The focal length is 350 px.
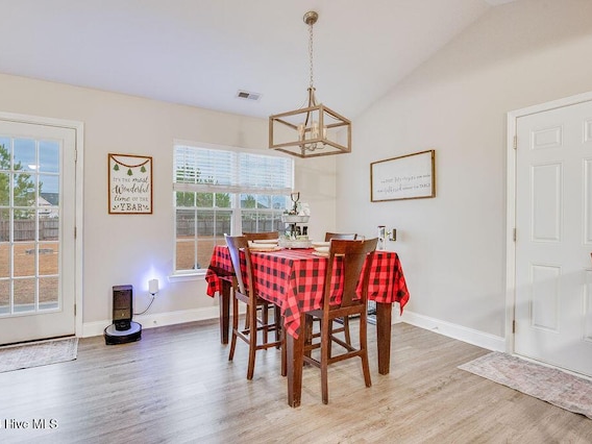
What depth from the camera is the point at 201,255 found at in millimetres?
4129

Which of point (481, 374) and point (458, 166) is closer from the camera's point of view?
point (481, 374)

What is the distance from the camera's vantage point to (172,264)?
3.92 m

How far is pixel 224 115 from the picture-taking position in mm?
4223

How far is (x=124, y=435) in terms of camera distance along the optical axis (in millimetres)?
1871

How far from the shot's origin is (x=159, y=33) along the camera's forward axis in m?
2.93

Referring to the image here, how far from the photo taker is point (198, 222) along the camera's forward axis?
13.5 ft

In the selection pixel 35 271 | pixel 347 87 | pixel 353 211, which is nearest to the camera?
pixel 35 271

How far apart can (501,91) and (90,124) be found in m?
3.92

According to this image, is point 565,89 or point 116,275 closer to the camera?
point 565,89

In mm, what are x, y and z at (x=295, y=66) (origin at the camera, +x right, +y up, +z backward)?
(-7, 1618, -3599)

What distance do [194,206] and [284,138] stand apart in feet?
5.13

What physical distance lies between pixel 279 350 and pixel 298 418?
1.04m

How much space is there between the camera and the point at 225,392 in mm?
2340

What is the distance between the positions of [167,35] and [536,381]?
3974 mm

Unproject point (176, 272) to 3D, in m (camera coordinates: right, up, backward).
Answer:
(-1.37, -0.58, -3.96)

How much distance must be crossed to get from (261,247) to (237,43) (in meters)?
1.92

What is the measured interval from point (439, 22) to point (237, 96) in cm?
217

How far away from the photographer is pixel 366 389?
7.87 ft

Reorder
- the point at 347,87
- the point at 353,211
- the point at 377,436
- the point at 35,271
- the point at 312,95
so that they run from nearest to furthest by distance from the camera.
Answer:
the point at 377,436 < the point at 312,95 < the point at 35,271 < the point at 347,87 < the point at 353,211

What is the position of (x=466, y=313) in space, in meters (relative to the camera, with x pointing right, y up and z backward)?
(1.66, -0.89, -3.38)

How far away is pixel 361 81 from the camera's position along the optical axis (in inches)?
157

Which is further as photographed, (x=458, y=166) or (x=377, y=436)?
(x=458, y=166)
